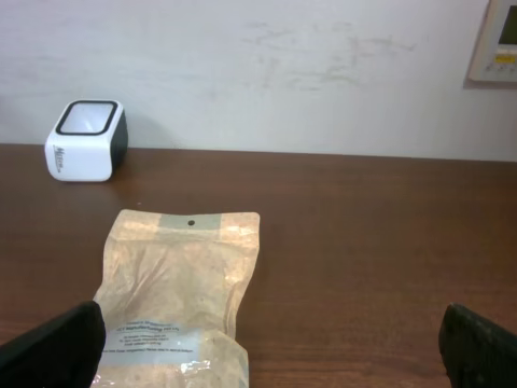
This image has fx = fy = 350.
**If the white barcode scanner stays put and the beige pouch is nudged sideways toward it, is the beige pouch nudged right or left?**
left

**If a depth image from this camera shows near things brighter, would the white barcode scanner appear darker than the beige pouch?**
yes

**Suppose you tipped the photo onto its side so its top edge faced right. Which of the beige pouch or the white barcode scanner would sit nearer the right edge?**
the white barcode scanner

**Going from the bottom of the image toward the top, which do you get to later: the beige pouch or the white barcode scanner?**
the white barcode scanner

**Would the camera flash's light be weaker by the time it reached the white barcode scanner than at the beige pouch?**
yes

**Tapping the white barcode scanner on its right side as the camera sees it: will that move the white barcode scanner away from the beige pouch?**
yes

